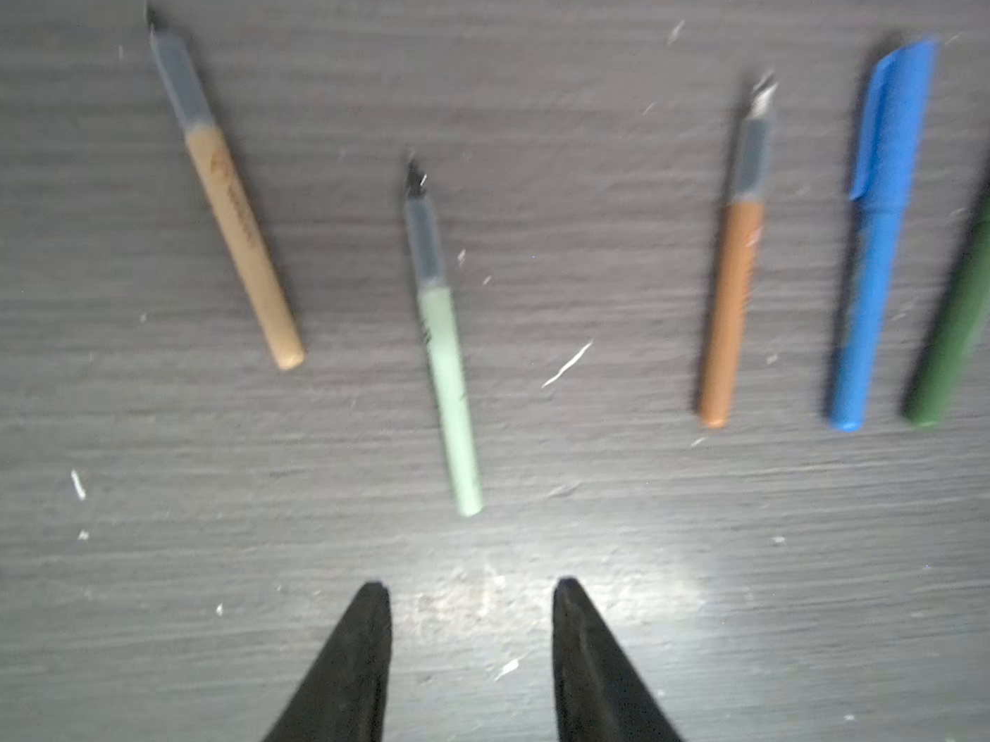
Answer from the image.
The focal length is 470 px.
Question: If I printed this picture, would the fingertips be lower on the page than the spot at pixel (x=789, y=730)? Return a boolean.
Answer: false

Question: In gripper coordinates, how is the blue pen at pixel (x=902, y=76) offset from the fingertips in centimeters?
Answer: right by 16.4cm; up by 9.1cm; forward by 13.3cm

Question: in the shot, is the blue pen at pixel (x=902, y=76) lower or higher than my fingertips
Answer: higher

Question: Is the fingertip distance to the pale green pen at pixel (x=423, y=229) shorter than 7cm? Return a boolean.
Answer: false

